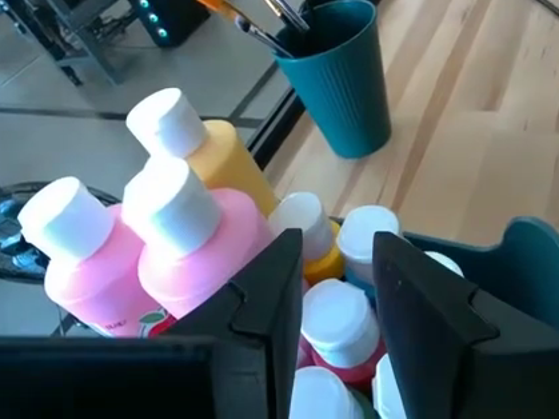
grip width for the teal bin at <334, 70>	69 mm
deeper object, the teal bin at <334, 70> vs the small bottle at <74, 227>	the teal bin
the teal bin at <334, 70> longest dimension	122 mm
